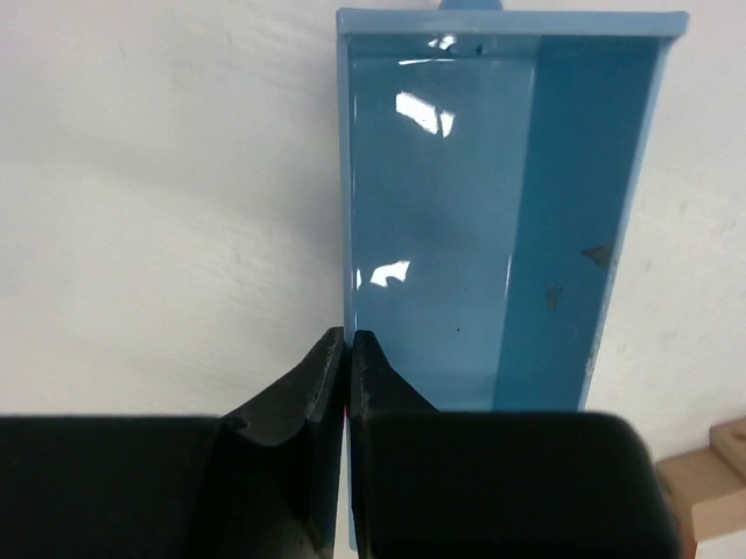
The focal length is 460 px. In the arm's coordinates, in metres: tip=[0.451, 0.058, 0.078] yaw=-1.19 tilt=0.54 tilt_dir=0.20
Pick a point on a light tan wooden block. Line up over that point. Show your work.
Light tan wooden block: at (708, 492)
Going straight down, the gripper lands at: (342, 278)
Offset right in the picture ~ 0.183 m
Offset up in the picture ~ -0.111 m
Picture right, in the arm's axes = (cos(yaw), sin(yaw)) = (cos(-1.19), sin(-1.19)) = (0.372, -0.928)
Picture up, in the arm's axes = (-sin(yaw), cos(yaw)) = (0.928, 0.372)
Move = offset right * picture right + offset up * picture up = 0.183 * (0.372, -0.928) + (-0.111) * (0.928, 0.372) = (-0.035, -0.211) m
Goal = tip + move = (0.451, 0.058) + (-0.035, -0.211) = (0.416, -0.153) m
Distance to move = sqrt((-0.035)**2 + (-0.211)**2) = 0.214 m
Lined up before the move (within 0.02 m)? 0.214 >= 0.02, so no
